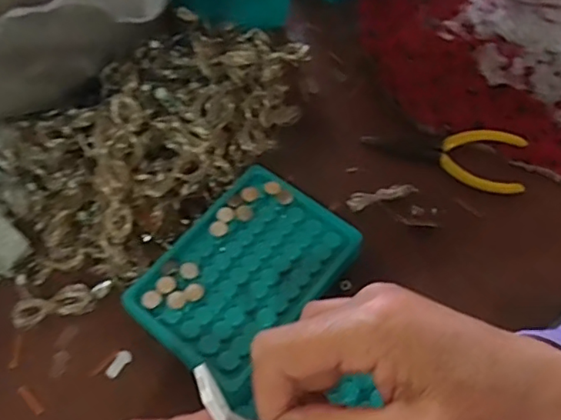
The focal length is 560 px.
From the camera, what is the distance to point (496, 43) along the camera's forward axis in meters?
0.486

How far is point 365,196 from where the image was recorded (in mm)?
404

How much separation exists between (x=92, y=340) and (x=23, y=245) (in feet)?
0.261

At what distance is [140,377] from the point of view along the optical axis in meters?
0.355

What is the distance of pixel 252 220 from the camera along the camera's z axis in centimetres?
37.9

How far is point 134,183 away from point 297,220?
0.367ft

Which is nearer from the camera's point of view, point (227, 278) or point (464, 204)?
point (227, 278)

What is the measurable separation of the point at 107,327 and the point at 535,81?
0.392m

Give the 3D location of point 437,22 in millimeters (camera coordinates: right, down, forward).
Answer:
(143, -170, 503)

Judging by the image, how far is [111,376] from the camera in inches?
13.96

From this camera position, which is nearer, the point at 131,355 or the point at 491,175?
the point at 131,355

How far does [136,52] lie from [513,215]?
0.984 ft

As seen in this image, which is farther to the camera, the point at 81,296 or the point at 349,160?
the point at 349,160

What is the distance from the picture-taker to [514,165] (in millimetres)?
424

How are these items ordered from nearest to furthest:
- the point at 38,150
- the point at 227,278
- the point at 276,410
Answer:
the point at 276,410 → the point at 227,278 → the point at 38,150

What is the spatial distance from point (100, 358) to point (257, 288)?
111 millimetres

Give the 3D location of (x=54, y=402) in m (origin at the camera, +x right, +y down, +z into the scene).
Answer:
(-0.139, 0.119, 0.345)

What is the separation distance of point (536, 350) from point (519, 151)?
0.241 meters

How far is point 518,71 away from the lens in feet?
1.551

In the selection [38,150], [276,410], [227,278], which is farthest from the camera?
[38,150]

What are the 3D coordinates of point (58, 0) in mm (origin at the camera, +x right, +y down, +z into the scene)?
(-106, -101, 270)

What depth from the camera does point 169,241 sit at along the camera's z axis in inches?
15.55

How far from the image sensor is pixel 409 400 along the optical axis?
0.686ft
